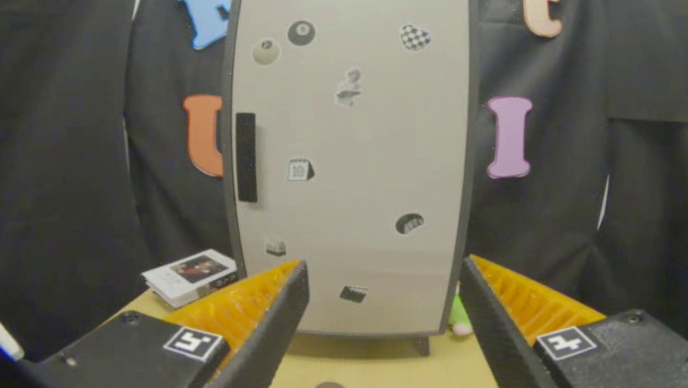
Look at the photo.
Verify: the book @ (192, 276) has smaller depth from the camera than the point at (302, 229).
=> No
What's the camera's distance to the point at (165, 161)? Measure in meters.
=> The camera is 1.038 m from the point at (165, 161).
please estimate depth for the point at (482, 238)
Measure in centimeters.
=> About 106.4 cm from the camera.
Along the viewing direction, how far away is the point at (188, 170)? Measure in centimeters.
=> It's 104.5 cm away.
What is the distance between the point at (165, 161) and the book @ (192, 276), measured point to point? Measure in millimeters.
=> It's about 524 mm.
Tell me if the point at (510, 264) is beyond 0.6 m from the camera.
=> Yes
